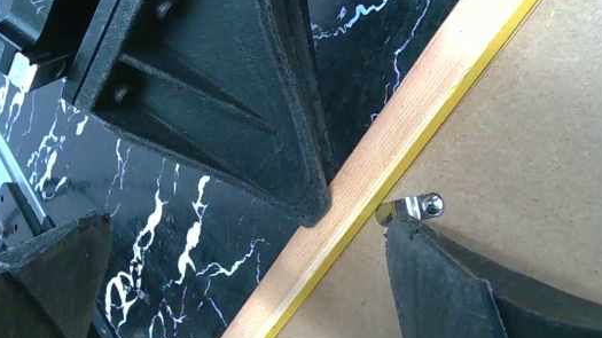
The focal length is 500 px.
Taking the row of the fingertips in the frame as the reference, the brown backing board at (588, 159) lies above it.
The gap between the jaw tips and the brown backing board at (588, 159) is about 3.6 inches.
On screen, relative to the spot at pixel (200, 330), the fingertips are higher.
